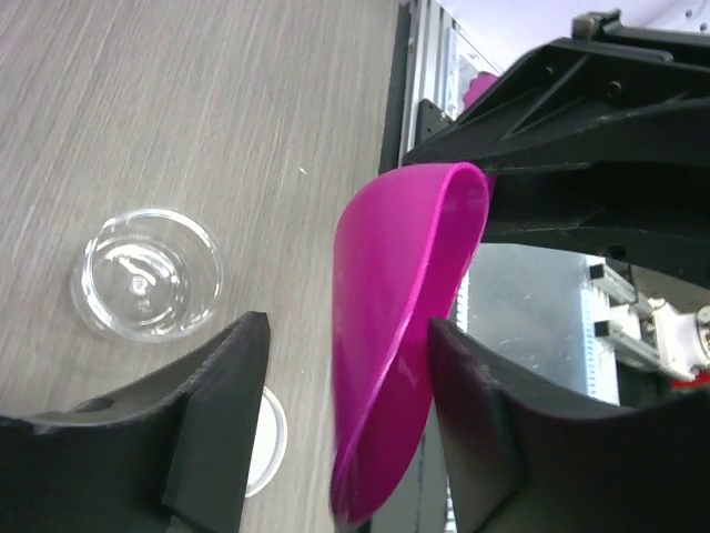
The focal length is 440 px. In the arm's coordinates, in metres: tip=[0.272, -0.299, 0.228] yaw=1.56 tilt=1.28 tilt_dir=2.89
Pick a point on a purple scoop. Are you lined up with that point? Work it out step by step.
Purple scoop: at (411, 230)
Where the gripper would land if lowered straight down: (164, 368)
Gap right in the picture ≈ -0.004 m
Gap up in the picture ≈ 0.021 m
Picture right, in the arm's axes = (cos(yaw), sin(yaw)) = (cos(1.56), sin(1.56)) = (0.011, 1.000)
Picture up, in the arm's axes = (-sin(yaw), cos(yaw)) = (-1.000, 0.011)
Move = gap right × picture right + gap up × picture up = -0.004 × (0.011, 1.000) + 0.021 × (-1.000, 0.011) = (-0.021, -0.004) m
Target = tip + move = (0.272, -0.299) + (-0.021, -0.004) = (0.251, -0.303) m
Distance to move = √((-0.021)² + (-0.004)²) = 0.021 m
Lined up (within 0.02 m)? 0.021 ≥ 0.02, so no
